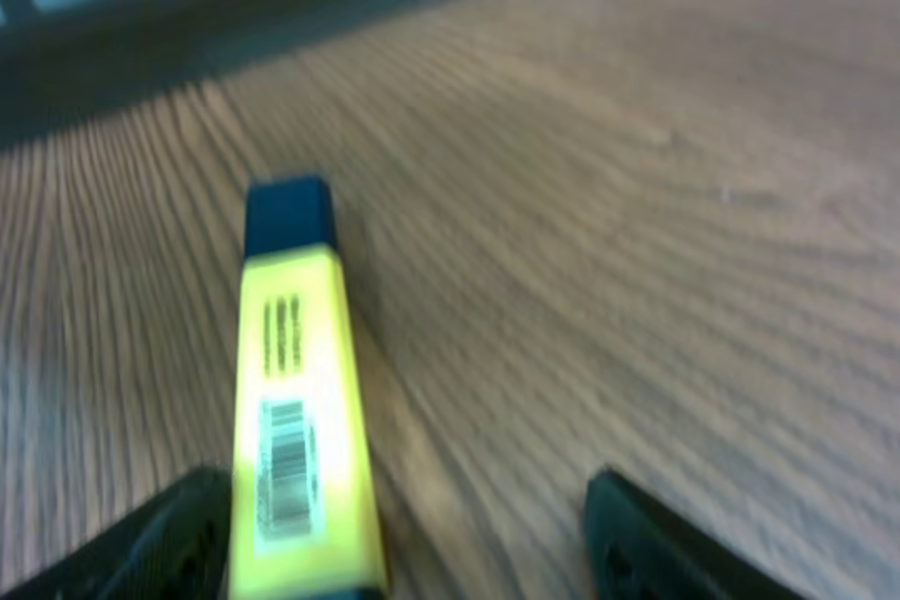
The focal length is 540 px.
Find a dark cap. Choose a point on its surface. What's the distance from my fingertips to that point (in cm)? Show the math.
Where the fingertips would meet: pixel (411, 496), depth ≈ 9.5 cm
Dark cap: pixel (289, 205), depth ≈ 14.3 cm
Forward = object depth − fingertip depth = 14.3 − 9.5 = 4.8 cm
Right of the fingertips ≈ -3.2 cm
Down from the fingertips ≈ -5.9 cm
Total distance = √(forward² + right² + down²) = √(4.8² + (-3.2)² + (-5.9)²) = 8.3 cm
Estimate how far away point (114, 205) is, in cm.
18.2
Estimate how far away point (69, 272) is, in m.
0.161
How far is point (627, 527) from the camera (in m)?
0.077
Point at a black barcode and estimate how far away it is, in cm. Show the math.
Position in the image: (289, 474)
Edges: (287, 402), (287, 539)
Apparent span = 539 − 402 = 137 px
Actual span ≈ 2.5 cm
Distance from the camera = focal length × actual span / apparent span = 540 × 2.5 / 137 = 9.9 cm
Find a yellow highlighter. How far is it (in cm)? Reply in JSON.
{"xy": [307, 542], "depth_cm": 8.8}
